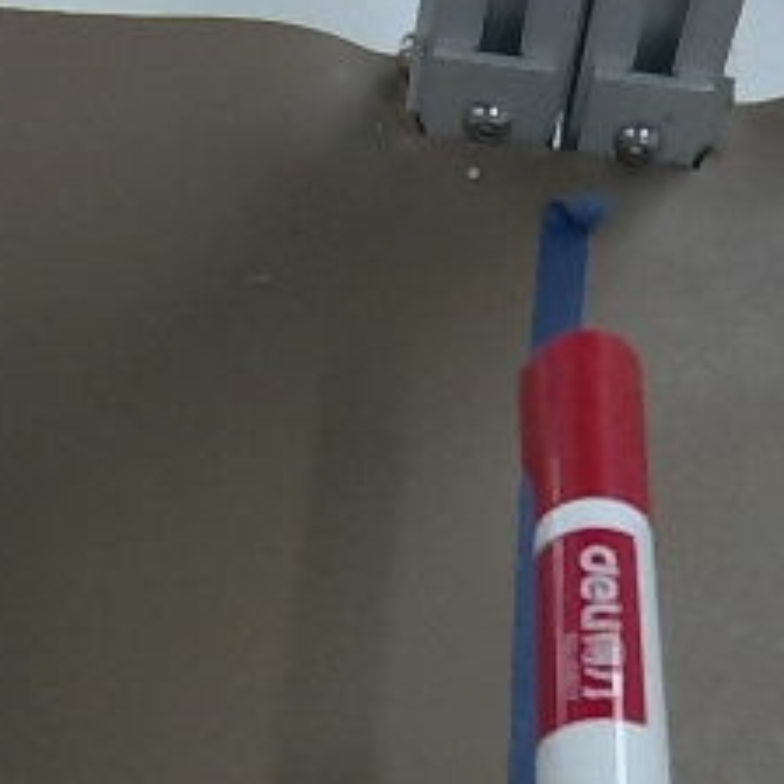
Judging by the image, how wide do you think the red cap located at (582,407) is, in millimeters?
16 millimeters wide.
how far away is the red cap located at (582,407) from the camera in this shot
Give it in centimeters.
Depth: 21 centimeters.
